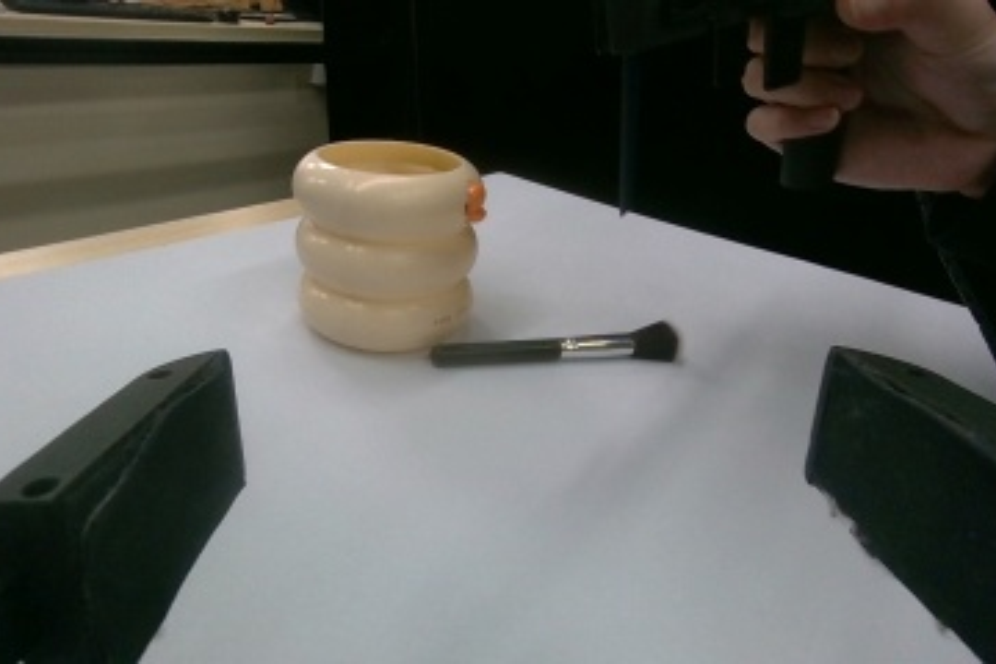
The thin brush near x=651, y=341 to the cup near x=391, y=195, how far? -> 6.8 inches
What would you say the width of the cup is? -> 3.8 inches
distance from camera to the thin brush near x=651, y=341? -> 13.8 inches
